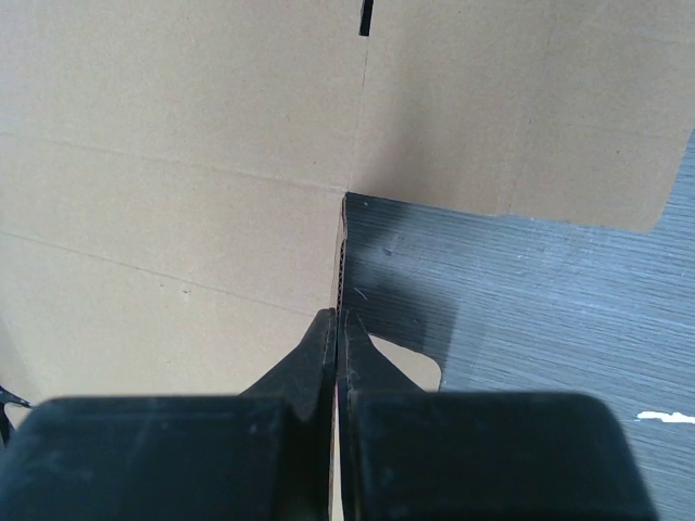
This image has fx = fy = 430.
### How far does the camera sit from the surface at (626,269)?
0.196 m

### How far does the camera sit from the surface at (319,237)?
0.213 m

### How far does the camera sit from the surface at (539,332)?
0.219 m

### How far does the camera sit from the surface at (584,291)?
0.204 m

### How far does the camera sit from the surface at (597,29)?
0.150 m

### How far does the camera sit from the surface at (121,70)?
0.211 m

